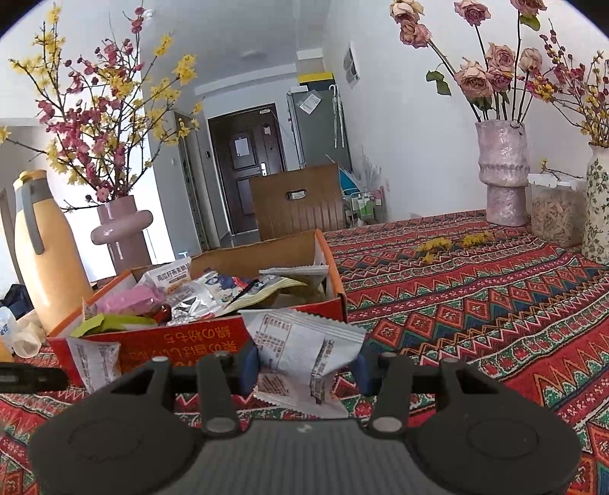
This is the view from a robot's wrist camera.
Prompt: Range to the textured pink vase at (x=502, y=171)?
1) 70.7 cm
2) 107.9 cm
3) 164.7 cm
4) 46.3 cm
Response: 4

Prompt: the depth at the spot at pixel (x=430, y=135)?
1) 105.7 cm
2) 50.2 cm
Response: 1

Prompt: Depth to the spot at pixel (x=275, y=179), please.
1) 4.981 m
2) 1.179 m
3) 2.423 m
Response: 2

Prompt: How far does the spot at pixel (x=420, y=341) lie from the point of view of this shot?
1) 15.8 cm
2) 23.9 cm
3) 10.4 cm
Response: 2

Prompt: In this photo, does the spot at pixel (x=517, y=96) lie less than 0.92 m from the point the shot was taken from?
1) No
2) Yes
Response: 2

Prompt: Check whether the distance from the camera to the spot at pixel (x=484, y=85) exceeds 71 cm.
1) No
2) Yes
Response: 1

